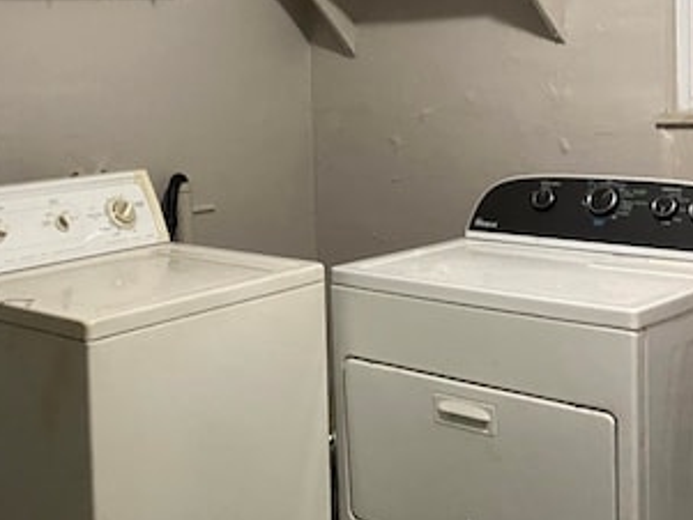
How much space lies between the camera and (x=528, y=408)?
2145 millimetres

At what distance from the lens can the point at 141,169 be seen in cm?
296

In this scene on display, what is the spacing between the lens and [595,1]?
2.77 m

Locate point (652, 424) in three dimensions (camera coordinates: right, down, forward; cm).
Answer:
(53, 29, 208)

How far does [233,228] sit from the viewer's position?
128 inches

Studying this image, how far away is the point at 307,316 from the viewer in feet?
7.81

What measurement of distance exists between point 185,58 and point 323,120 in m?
0.53

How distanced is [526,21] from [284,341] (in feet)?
3.66

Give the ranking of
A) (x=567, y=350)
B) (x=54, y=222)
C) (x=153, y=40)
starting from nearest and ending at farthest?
(x=567, y=350) → (x=54, y=222) → (x=153, y=40)

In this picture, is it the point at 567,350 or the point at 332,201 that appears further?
the point at 332,201

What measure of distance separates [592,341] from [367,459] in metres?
0.61

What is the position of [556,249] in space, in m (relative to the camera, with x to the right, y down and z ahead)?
(0.45, -0.02, 2.56)

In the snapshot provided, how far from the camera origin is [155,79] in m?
2.99

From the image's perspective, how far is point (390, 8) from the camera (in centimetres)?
321

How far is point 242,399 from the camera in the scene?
2.26 m

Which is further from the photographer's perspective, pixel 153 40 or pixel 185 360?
pixel 153 40

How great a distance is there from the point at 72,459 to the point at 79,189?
0.75m

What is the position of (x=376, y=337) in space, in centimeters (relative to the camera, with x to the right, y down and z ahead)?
(6, 16, 237)

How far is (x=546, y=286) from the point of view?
7.27ft

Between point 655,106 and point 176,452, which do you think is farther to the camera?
point 655,106

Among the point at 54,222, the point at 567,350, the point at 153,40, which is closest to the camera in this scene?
the point at 567,350

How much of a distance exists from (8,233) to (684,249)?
1.39m

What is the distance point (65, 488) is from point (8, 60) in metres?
1.12
